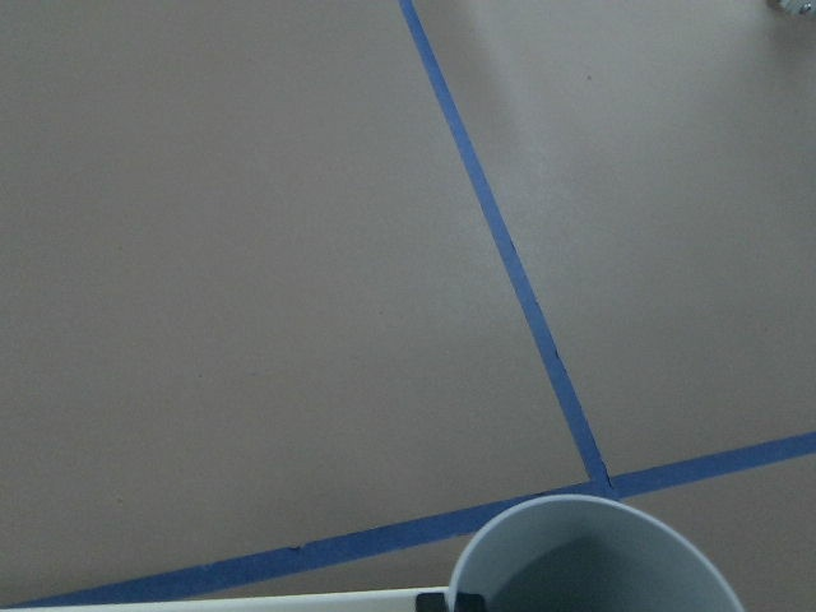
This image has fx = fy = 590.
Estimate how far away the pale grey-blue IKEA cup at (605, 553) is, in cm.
17.8
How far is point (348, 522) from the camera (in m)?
0.235
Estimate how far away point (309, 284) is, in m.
0.293
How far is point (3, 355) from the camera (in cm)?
24.7
